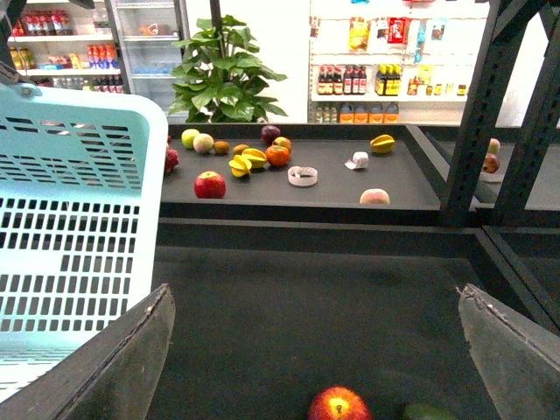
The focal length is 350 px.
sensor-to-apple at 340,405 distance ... 44 cm
